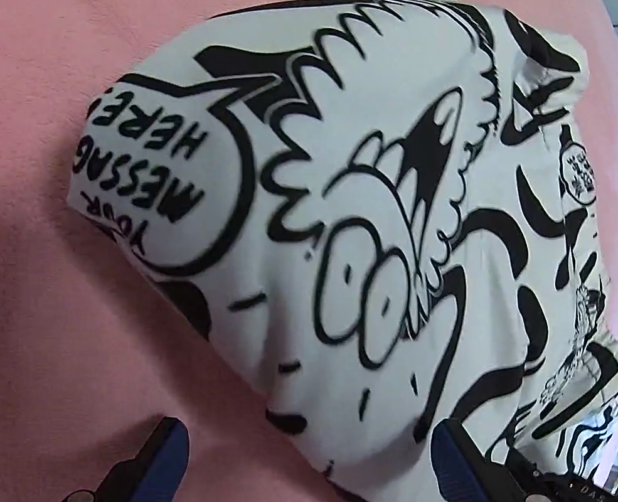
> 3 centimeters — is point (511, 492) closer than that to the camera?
No
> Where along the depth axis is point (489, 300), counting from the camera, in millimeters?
Around 165 millimeters
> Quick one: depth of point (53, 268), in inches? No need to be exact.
Around 4 inches
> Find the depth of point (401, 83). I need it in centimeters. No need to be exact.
Around 11 centimeters
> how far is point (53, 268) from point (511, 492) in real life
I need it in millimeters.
Around 137 millimeters
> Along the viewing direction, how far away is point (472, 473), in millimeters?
Around 78 millimeters
